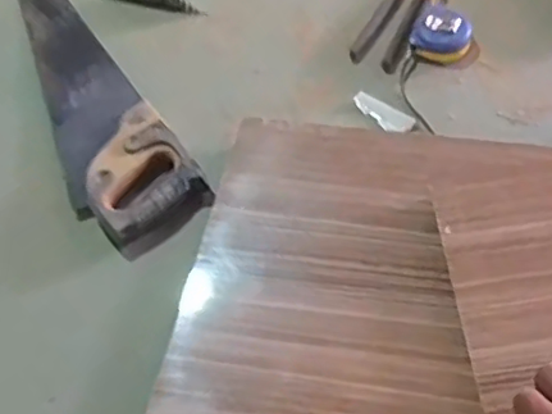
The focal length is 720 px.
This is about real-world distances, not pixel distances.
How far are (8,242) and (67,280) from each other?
2.61 inches

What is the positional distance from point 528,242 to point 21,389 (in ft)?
1.566

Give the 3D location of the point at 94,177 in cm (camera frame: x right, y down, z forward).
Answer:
(-18.9, -3.0, 77.1)

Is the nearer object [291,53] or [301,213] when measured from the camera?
[301,213]

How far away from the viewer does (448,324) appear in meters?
0.627

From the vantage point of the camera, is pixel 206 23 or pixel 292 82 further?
pixel 206 23

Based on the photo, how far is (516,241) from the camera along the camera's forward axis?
0.648 metres

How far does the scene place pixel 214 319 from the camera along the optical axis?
2.196 feet

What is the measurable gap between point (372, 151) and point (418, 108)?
0.321ft

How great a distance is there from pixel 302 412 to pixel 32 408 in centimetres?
24.0

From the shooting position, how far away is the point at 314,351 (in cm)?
63.8

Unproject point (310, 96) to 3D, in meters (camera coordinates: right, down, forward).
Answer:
(0.041, -0.127, 0.832)

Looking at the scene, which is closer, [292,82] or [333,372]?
[333,372]

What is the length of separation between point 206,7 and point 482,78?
0.369m

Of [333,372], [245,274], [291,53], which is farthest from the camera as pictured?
[291,53]

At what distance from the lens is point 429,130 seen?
2.579 feet

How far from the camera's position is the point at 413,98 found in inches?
32.33

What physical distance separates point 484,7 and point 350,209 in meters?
0.346

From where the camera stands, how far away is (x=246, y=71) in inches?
34.15

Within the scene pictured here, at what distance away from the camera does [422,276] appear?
0.659 metres

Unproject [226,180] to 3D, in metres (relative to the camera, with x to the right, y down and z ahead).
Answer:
(-0.051, -0.028, 0.761)

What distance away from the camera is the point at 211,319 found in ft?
2.199

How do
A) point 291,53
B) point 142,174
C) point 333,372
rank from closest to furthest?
point 333,372
point 142,174
point 291,53
